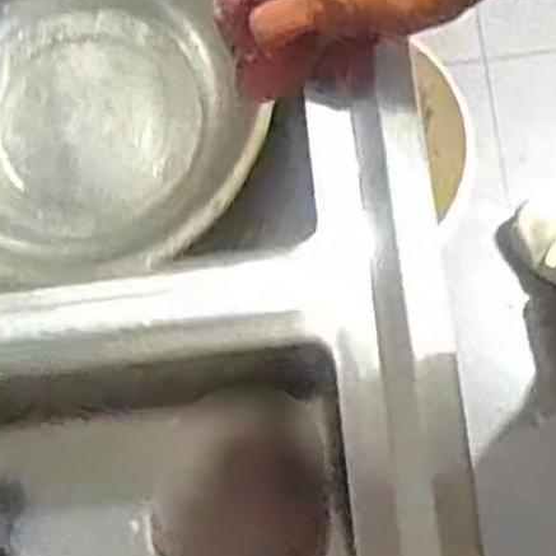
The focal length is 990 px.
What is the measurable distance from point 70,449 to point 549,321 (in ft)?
2.431

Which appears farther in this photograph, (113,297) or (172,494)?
(172,494)

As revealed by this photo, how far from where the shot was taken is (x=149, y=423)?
0.787m

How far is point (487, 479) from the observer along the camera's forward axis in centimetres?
129.8

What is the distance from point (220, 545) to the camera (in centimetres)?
76.2

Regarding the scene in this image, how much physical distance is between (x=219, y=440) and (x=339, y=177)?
0.950 feet

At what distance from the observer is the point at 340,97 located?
592mm

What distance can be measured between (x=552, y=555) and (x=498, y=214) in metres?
0.448

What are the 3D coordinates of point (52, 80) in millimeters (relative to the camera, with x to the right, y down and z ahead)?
(-193, -170, 858)

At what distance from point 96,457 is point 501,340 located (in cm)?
68.6

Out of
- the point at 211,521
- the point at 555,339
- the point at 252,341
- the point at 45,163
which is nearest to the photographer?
the point at 252,341

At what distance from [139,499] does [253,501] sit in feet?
0.288

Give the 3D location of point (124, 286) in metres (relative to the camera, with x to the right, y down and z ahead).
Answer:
(-0.086, 0.005, 0.563)

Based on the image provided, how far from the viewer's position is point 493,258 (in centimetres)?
129.3

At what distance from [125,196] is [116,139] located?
52 millimetres

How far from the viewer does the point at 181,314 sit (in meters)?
0.561

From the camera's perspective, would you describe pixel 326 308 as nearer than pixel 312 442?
Yes

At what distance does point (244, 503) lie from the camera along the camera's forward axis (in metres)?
0.771

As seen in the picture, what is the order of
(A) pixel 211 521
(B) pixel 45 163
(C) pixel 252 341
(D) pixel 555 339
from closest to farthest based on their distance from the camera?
1. (C) pixel 252 341
2. (A) pixel 211 521
3. (B) pixel 45 163
4. (D) pixel 555 339

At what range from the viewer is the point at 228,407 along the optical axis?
0.788 m

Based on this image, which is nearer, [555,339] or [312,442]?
[312,442]

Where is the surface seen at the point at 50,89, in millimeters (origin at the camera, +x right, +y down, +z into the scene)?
(-195, -162, 858)

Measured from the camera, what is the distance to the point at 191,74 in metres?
0.855
